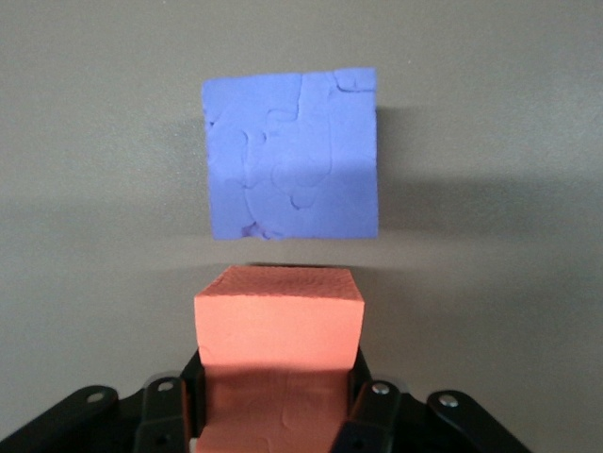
Prompt: Which of the spot at pixel (187, 433) and the orange block at (278, 326) is at the front, depth-wise?
Response: The spot at pixel (187, 433).

Prompt: Work out how far the spot at pixel (291, 436) is from the camera's viewpoint.
Response: 5.0in.

Prompt: How far does the camera sit from the spot at pixel (274, 173)?
Response: 5.1in.

